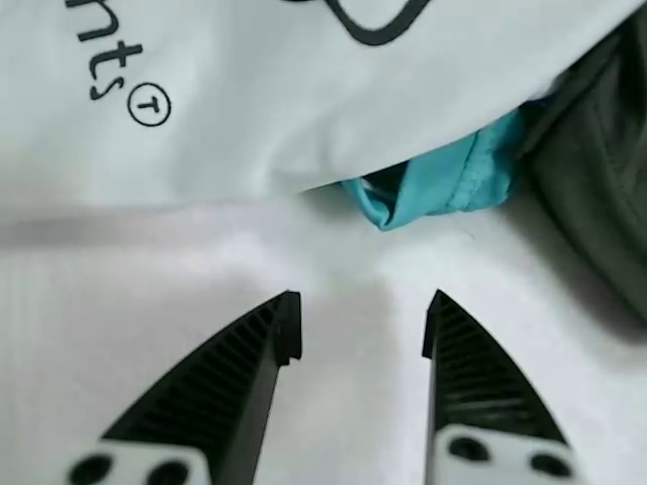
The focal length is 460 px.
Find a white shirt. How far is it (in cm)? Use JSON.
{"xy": [304, 91], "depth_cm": 13.7}
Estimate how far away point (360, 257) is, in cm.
14.3
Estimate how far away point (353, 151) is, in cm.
14.2
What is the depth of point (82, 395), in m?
0.142
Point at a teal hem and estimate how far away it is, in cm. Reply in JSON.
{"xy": [435, 182], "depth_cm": 14.4}
